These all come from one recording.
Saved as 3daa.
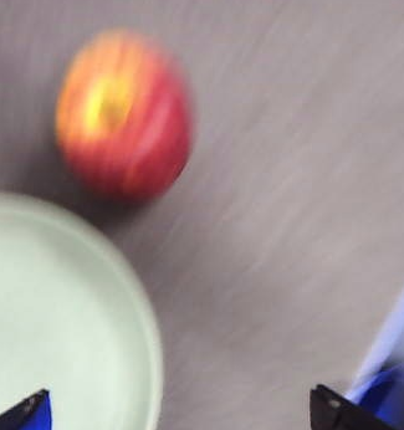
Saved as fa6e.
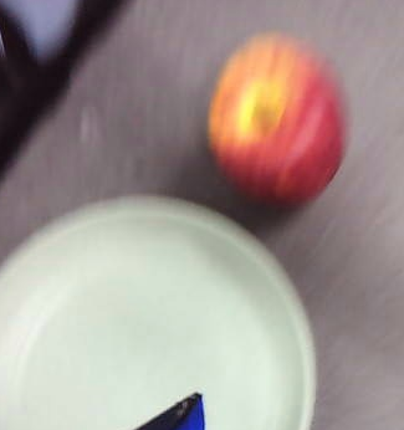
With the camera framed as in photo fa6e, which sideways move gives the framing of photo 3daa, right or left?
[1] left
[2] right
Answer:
2
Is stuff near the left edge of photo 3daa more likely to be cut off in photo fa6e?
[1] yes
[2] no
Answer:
2
